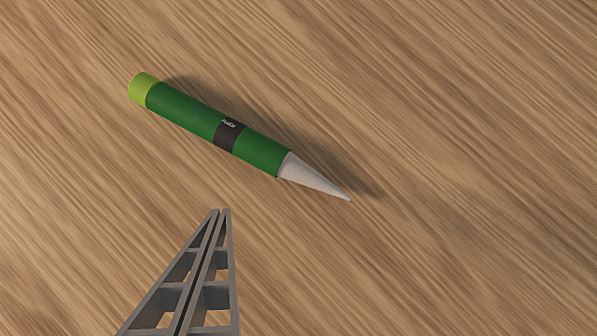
how far away is pixel 364,98 from the marker at 226,133
Give it in centimeters. 7.0 centimetres
how far away is pixel 436,280 from pixel 258,166
Give it in centimeters. 9.9 centimetres
how far away is pixel 113,148 from pixel 244,318
Give it in centimeters. 10.8 centimetres
how far away is pixel 370,196 from pixel 402,212
Give it in centimeters. 1.7 centimetres
In this photo, does pixel 258,166 lie less than 8.1 centimetres from the point the shot was taken from? Return a boolean. false
